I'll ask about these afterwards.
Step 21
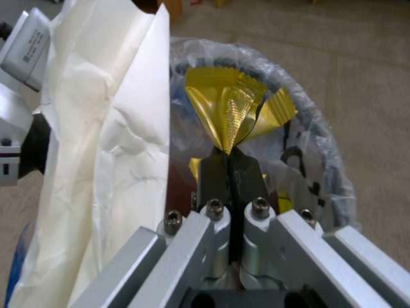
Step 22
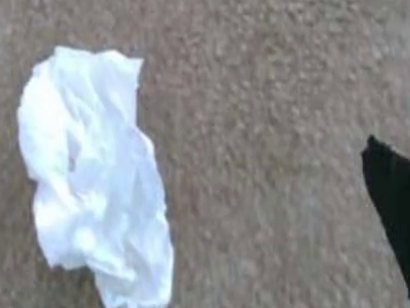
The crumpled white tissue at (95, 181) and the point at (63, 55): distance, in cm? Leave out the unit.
3.6
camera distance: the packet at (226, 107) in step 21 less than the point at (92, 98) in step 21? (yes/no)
Yes
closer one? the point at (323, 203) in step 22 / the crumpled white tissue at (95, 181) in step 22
crumpled white tissue at (95, 181) in step 22
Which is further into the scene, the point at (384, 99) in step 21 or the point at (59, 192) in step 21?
point at (384, 99) in step 21
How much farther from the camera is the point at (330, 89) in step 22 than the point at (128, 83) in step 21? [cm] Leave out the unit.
2.7
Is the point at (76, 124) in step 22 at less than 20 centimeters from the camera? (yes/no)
Yes
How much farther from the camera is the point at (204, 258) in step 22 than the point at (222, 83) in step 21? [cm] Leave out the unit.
3.9
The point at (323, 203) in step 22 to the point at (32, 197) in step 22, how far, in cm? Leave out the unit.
10.5
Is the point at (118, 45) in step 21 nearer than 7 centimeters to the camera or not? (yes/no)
No
